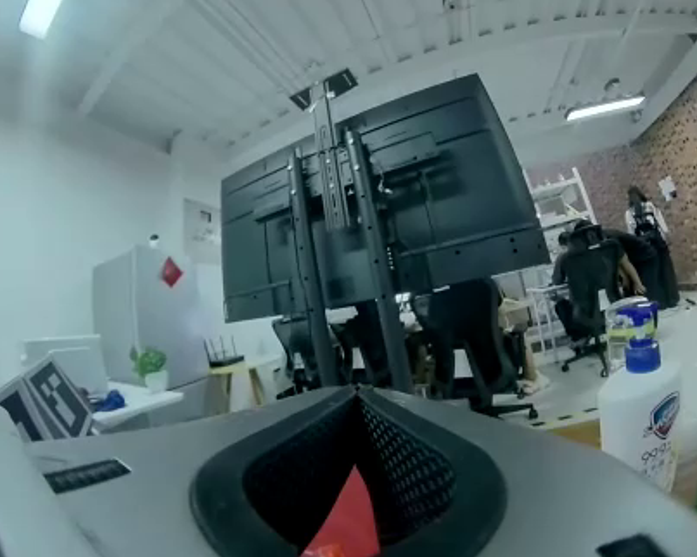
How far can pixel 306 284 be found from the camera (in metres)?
0.759

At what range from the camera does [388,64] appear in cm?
195.5

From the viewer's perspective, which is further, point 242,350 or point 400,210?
point 242,350

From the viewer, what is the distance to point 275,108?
2280 mm

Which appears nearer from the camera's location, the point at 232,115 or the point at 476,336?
the point at 476,336

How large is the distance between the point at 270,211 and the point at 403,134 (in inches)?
21.15

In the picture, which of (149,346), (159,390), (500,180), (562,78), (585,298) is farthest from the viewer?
(562,78)

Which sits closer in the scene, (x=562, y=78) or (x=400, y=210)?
(x=400, y=210)

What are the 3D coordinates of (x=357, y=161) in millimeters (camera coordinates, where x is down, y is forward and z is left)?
(-336, 711, -24)

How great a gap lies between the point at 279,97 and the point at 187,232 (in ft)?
5.056

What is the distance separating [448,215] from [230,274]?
2.991 feet

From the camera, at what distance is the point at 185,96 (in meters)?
1.824

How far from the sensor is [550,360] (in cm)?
224.7

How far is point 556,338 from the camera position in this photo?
8.014 ft

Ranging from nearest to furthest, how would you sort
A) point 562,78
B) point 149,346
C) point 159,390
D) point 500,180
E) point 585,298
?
point 500,180 → point 159,390 → point 149,346 → point 585,298 → point 562,78

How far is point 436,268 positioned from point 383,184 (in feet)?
0.932

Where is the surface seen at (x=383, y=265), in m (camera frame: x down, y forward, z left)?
(-0.033, 0.671, -0.089)

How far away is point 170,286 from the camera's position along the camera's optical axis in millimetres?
1534

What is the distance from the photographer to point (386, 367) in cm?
206.0

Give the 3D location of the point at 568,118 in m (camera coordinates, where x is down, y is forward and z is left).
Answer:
(-1.865, 2.230, -2.638)

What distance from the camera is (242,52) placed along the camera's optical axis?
1.571m

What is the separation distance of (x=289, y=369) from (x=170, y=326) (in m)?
1.584

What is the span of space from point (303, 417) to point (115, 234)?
248.8cm
